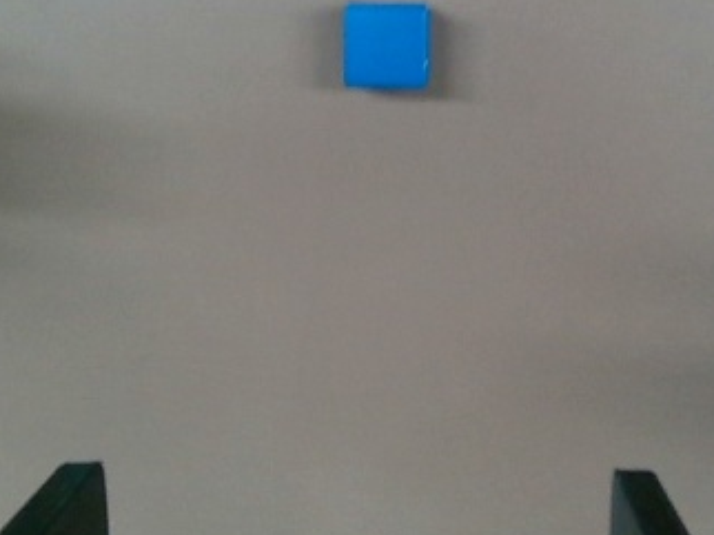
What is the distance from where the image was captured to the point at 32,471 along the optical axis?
657 mm

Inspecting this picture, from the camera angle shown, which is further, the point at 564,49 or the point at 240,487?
the point at 240,487

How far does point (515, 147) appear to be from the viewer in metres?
0.55

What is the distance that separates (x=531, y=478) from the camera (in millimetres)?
616

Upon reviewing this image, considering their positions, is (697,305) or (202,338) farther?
(202,338)

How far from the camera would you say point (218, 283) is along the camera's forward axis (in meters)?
0.60

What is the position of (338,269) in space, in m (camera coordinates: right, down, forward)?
(-0.012, 0.000, 0.590)

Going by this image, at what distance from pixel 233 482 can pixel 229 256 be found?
168 mm

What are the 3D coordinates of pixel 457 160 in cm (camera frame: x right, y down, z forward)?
(6.7, -7.1, 56.0)

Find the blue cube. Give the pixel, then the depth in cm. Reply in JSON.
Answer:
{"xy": [386, 45], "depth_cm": 50.3}

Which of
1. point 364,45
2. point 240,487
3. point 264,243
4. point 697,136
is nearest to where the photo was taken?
point 364,45

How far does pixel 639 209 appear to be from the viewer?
0.56m

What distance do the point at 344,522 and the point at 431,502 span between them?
0.212 feet

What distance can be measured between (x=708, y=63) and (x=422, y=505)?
0.36 m

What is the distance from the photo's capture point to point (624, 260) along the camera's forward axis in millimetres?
566

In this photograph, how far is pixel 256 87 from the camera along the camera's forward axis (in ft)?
1.84

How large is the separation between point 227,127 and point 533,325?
0.24m

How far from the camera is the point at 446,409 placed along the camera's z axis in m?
0.61
